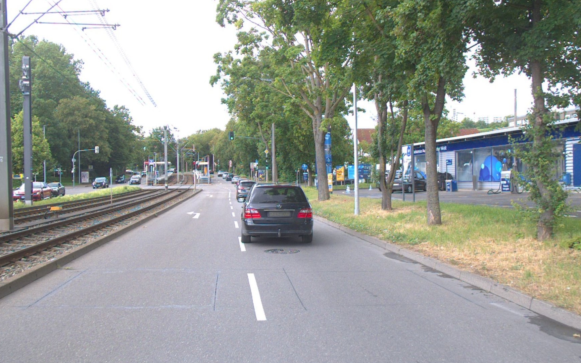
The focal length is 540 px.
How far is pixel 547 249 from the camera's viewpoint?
9.12 m

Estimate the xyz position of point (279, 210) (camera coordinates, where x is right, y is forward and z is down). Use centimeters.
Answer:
(-25, 1238, 63)

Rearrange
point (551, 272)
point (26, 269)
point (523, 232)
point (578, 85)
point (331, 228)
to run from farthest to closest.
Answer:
point (331, 228) > point (523, 232) > point (578, 85) > point (26, 269) > point (551, 272)

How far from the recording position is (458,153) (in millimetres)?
45193

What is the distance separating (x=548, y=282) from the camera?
712cm

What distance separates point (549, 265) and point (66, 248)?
9352 millimetres

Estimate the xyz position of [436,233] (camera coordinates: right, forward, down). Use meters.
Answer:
(3.38, 12.55, 1.14)

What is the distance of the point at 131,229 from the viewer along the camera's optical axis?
16399mm

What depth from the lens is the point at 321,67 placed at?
14.9 metres

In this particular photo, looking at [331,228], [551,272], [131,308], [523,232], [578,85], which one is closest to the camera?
[131,308]

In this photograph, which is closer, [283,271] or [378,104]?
[283,271]

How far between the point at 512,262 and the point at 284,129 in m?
50.0

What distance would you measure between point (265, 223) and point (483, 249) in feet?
15.5

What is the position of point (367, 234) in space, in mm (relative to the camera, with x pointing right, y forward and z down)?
(2058, 14482, 1352)

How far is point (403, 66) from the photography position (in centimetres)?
1369

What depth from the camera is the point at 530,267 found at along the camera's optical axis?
808cm

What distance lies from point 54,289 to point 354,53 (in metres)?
11.0

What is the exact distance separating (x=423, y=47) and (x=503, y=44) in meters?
1.54

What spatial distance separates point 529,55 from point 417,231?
14.7 ft

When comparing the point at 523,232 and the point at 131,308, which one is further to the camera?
the point at 523,232

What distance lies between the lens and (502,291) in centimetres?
745

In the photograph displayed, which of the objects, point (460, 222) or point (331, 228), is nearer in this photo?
point (460, 222)

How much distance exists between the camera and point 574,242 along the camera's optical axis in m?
9.06
